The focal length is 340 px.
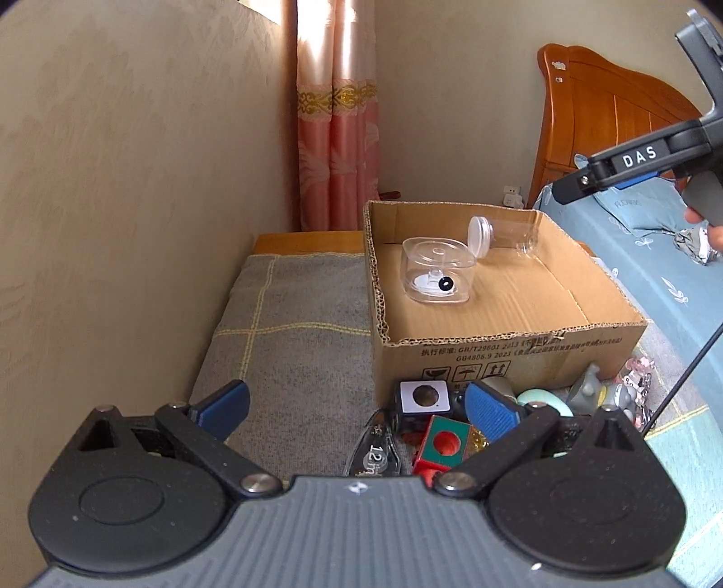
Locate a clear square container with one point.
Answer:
(436,276)

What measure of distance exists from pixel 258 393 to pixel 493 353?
18.8 cm

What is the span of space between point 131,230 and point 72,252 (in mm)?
61

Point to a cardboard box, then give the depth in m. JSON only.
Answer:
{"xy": [497, 339], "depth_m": 0.211}

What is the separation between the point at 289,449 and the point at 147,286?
6.36 inches

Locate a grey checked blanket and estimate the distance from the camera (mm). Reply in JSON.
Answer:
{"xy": [294, 326], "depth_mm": 327}

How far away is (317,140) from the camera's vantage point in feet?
2.093

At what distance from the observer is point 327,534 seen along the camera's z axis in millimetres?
46

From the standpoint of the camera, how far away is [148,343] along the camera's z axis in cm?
21.6

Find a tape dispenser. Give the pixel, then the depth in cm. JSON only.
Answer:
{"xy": [372, 452], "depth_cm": 22.0}

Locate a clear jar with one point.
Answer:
(502, 235)

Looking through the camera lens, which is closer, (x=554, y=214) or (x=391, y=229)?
(x=391, y=229)

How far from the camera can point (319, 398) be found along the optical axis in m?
0.264

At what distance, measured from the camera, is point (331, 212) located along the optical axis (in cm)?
75.5

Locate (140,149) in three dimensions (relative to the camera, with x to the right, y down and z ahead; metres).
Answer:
(-0.156, -0.112, 0.186)

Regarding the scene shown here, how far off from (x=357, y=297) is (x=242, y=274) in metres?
0.151

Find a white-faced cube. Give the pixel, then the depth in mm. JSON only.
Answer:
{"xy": [422, 398], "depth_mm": 220}

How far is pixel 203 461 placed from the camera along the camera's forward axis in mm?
66

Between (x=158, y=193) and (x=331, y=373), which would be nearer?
(x=158, y=193)

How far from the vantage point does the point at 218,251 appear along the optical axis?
35.3cm

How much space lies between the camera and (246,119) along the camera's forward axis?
404 mm

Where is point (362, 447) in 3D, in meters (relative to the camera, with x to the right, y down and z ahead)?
(0.003, 0.101, 0.225)

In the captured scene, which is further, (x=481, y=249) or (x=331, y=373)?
(x=481, y=249)
